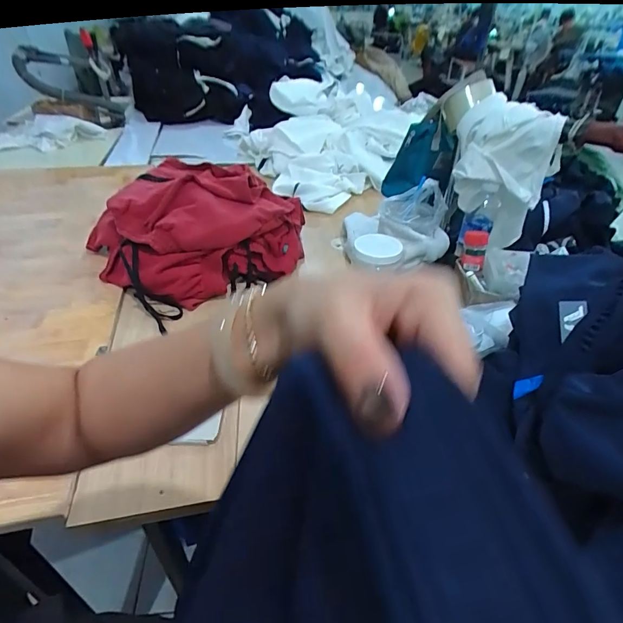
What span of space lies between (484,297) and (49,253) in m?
0.918

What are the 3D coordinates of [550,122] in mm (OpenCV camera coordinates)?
(408, -323, 692)

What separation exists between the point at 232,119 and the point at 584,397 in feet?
5.915

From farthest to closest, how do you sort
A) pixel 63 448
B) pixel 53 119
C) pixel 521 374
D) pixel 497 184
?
pixel 53 119
pixel 497 184
pixel 521 374
pixel 63 448

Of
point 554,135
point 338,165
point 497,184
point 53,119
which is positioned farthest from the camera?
point 53,119

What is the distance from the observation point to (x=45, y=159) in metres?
1.374

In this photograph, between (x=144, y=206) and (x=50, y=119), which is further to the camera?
(x=50, y=119)

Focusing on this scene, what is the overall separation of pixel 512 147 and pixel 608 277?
1.232 feet

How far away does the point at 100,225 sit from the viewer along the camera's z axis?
886 mm

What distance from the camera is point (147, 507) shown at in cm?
48.2

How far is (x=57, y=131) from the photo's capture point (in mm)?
1498

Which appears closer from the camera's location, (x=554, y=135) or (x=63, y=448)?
(x=63, y=448)

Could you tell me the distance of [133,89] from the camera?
5.782 ft

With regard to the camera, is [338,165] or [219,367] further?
[338,165]

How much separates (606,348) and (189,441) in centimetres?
49.5

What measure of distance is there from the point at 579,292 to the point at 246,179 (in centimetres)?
63.5

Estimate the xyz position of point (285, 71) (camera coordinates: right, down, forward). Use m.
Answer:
(-0.117, -1.069, 1.803)

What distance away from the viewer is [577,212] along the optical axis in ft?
3.002

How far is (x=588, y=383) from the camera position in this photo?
0.353 metres

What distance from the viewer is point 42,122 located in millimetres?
1483

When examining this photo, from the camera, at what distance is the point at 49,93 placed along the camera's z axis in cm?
145.5

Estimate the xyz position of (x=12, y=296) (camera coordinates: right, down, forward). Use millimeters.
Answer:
(-590, -29, 797)

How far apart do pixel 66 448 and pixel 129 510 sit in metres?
0.235
